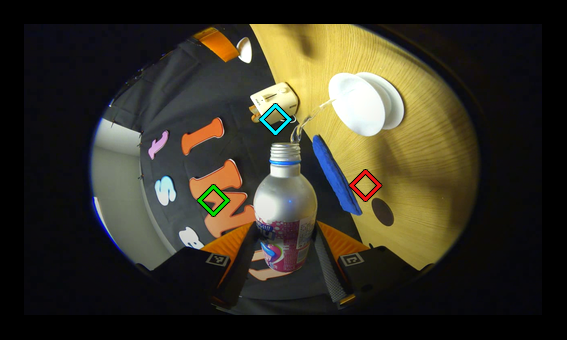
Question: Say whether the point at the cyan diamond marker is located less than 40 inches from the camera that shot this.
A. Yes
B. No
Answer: A.

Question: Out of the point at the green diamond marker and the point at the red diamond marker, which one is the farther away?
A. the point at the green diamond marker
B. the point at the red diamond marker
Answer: A.

